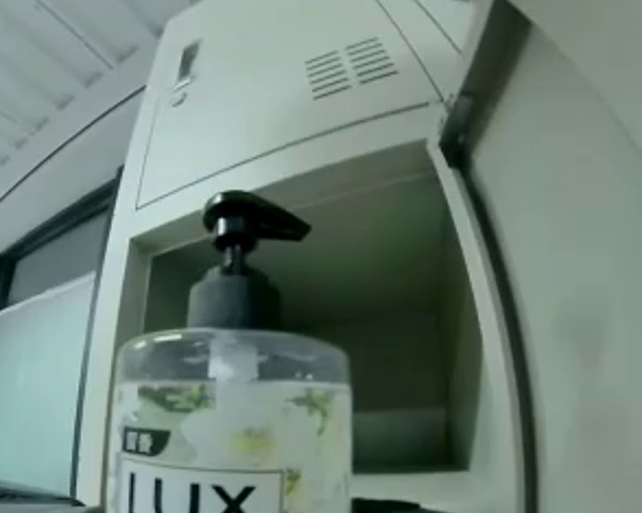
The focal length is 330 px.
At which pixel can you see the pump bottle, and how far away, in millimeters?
(232, 442), 53 millimeters

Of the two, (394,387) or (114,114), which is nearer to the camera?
(394,387)

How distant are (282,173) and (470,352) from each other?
8.70 inches

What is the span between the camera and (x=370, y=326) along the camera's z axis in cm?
57.0

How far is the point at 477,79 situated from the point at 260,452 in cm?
18.4

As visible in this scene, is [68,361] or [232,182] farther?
[68,361]

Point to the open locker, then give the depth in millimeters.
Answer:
(383, 287), 447 millimeters

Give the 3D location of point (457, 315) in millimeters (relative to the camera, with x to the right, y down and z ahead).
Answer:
(144, 56, 347)

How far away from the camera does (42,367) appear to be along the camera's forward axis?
119.9 cm

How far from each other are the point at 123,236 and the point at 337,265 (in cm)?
22.5

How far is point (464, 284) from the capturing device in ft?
0.957

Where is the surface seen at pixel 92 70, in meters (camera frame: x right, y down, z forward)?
(-1.070, -1.032, 1.398)

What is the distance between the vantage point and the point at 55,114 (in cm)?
150.4

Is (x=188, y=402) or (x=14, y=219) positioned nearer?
(x=188, y=402)

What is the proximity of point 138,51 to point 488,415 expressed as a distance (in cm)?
192.6

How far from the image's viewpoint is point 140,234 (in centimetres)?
25.3

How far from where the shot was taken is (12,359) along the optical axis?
4.337ft

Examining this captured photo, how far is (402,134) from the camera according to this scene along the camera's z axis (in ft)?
0.708

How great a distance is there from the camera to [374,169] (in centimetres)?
22.4
